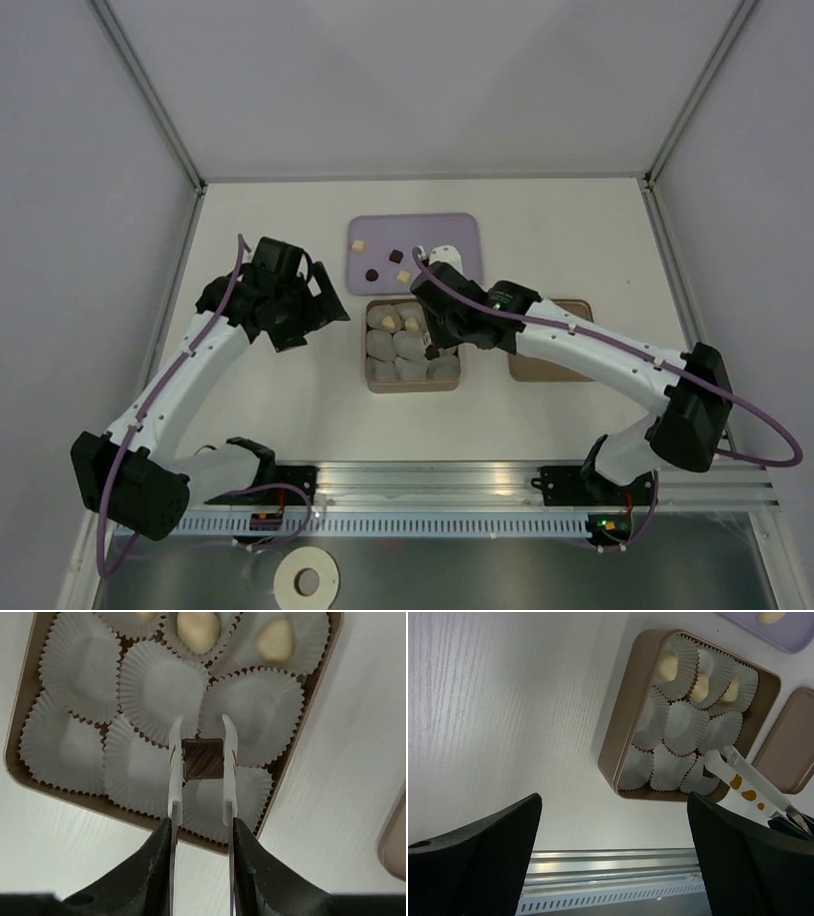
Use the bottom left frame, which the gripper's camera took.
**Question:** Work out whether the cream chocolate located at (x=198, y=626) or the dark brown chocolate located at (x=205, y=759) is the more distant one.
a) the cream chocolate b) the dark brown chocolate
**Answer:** a) the cream chocolate

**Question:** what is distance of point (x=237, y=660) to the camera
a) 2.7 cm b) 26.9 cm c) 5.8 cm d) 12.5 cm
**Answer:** b) 26.9 cm

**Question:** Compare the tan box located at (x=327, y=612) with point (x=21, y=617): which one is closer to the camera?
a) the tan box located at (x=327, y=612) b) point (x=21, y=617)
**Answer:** a) the tan box located at (x=327, y=612)

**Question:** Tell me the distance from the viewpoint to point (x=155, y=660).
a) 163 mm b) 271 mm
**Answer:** b) 271 mm

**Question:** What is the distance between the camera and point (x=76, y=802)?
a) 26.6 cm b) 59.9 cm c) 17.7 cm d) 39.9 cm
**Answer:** a) 26.6 cm

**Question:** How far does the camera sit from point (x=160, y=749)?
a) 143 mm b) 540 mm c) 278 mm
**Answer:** c) 278 mm

